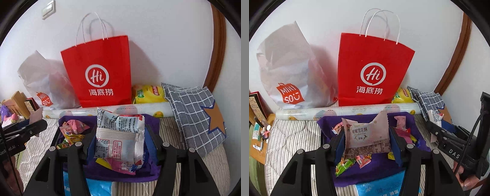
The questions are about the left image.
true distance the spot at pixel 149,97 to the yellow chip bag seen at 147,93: 0.8 inches
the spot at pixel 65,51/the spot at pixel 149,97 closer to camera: The spot at pixel 65,51
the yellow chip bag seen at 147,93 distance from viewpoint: 14.6 inches
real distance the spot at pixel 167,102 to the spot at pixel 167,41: 9.8 inches
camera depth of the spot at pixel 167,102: 13.0 inches
